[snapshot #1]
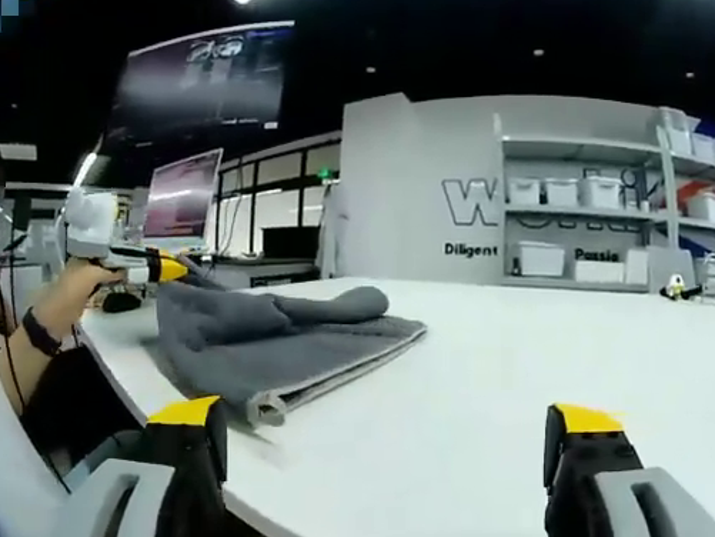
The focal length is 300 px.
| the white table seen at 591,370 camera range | 10.3 in |
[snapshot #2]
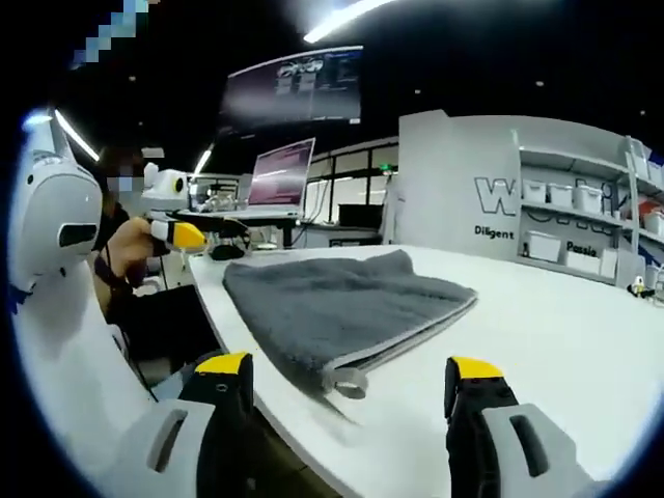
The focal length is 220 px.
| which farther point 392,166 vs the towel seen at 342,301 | point 392,166 |
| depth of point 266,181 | 30.3 in |
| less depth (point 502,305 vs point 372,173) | point 502,305 |
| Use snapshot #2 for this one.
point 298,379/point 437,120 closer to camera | point 298,379 |
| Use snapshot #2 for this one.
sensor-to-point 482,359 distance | 6.6 in |
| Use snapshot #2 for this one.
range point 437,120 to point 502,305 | 126.5 in |
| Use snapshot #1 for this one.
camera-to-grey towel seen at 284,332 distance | 15.7 in |
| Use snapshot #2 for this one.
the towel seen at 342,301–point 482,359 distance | 7.7 in |
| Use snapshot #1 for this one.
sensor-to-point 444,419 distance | 8.4 in |
